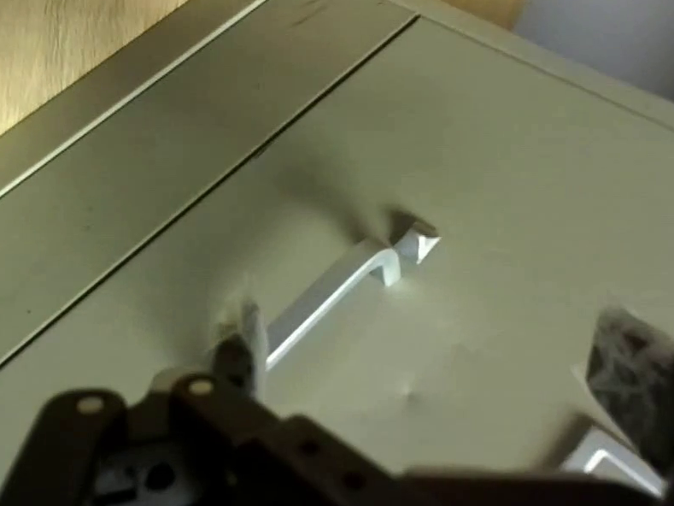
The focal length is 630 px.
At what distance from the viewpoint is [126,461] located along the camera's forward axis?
105mm

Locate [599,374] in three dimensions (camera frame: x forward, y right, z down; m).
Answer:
(0.162, 0.066, 0.031)

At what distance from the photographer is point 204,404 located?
107 millimetres

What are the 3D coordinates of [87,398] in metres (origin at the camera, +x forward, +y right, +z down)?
(0.103, -0.043, 0.025)

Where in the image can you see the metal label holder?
(607, 457)

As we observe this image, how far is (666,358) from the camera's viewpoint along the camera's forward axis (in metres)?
0.136

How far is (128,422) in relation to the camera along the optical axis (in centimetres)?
10.6

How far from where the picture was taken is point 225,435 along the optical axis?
0.319 feet

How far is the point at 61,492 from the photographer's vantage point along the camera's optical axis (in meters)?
0.083

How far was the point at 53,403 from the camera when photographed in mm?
104

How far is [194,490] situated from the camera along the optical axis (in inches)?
4.48
